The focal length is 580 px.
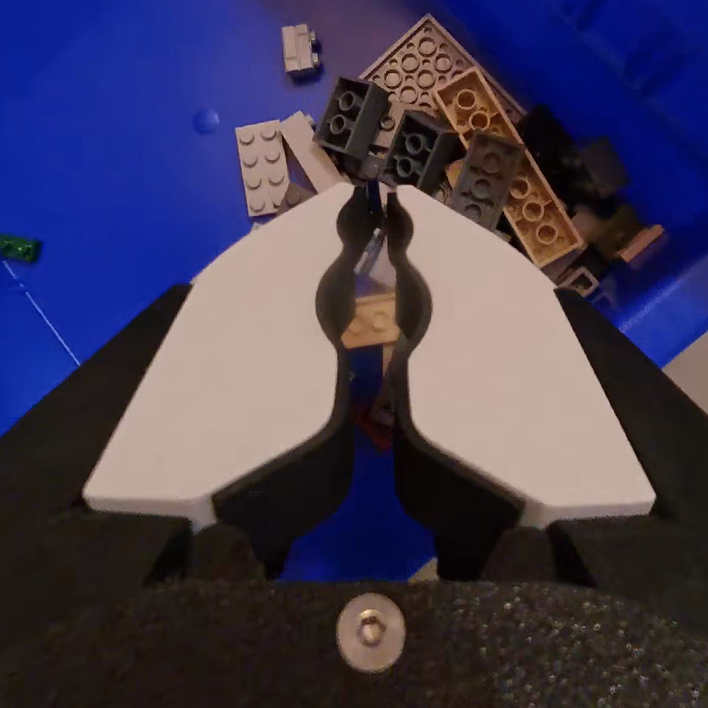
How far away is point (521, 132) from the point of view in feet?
0.565

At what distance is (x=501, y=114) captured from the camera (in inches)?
6.61

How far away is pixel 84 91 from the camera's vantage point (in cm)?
20.7

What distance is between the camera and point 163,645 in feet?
0.181

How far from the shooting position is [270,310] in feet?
0.296

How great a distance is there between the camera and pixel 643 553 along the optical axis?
0.063 m

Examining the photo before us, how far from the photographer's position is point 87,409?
7.8 centimetres

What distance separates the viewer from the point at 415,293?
96 mm

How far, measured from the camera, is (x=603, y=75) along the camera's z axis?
0.139 meters
